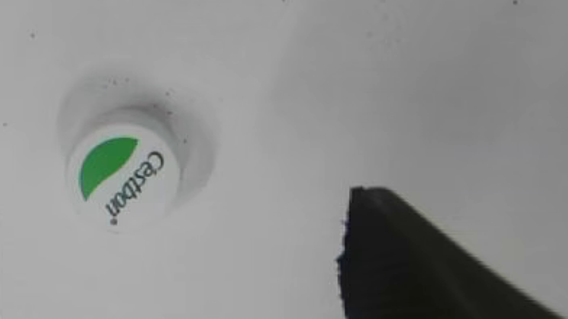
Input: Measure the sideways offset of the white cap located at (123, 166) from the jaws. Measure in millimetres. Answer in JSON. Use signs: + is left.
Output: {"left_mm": 12}
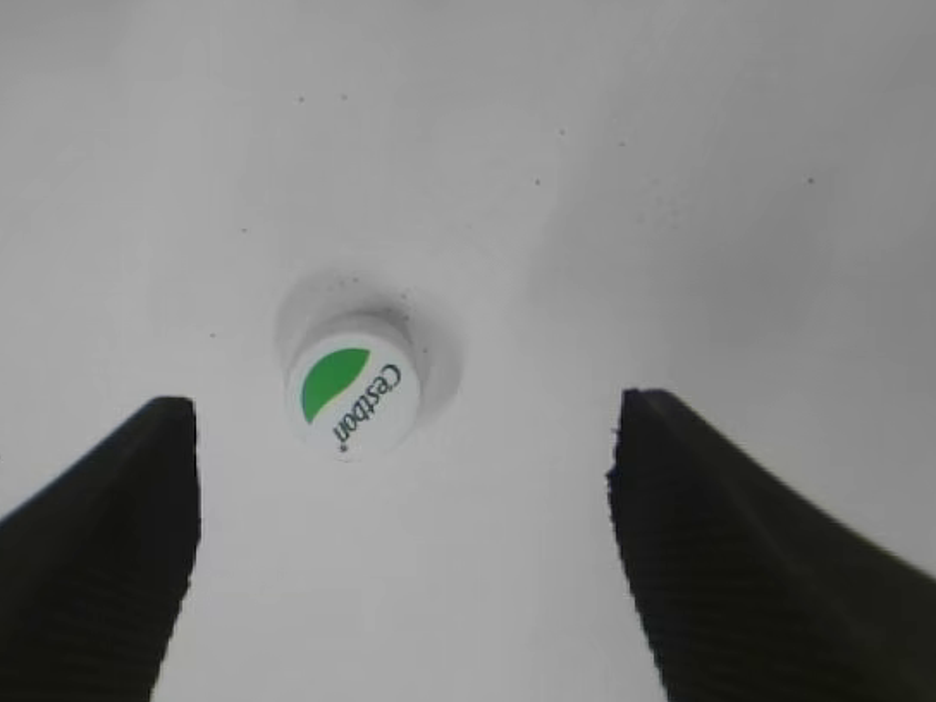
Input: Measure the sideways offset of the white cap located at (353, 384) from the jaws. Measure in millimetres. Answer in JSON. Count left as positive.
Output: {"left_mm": 12}
